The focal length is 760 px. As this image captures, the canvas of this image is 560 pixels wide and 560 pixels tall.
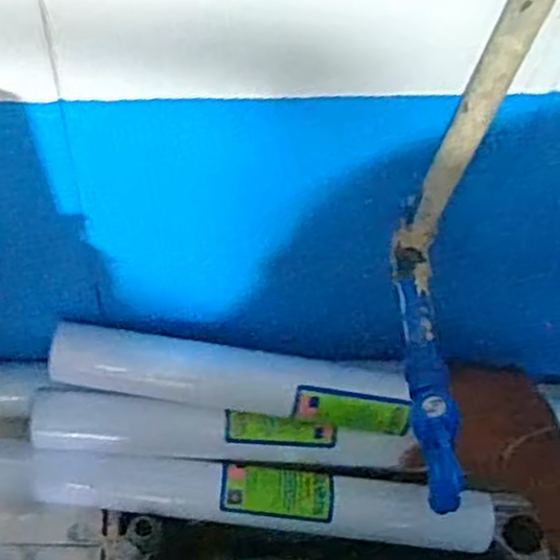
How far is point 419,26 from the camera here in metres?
0.473

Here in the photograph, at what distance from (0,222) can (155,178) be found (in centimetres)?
12.6

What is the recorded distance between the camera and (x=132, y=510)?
2.395 ft

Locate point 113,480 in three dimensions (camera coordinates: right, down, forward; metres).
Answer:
(-0.166, 0.199, 0.728)

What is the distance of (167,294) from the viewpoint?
68.3 cm

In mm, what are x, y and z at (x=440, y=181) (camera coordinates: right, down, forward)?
(102, -62, 539)

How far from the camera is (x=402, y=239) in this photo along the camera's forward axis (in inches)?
23.21

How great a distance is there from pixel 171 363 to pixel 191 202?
0.179 m

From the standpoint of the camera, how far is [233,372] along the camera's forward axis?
2.351ft

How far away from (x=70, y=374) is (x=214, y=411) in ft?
0.470

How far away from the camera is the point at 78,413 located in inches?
27.93

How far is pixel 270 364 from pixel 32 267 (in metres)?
0.233

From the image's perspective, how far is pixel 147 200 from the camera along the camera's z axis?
23.41 inches

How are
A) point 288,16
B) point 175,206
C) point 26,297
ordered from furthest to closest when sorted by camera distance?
point 26,297 > point 175,206 > point 288,16

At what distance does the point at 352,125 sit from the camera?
21.68 inches

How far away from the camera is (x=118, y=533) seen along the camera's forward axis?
2.425ft

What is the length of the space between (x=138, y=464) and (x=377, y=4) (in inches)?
18.44

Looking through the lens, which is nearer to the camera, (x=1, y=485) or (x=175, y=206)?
(x=175, y=206)

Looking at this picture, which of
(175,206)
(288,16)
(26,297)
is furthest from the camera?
(26,297)

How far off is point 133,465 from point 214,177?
1.024 ft

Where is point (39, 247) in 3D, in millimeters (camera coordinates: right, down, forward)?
(-199, -28, 618)

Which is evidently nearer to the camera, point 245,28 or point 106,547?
point 245,28

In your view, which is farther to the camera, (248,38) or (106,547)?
(106,547)
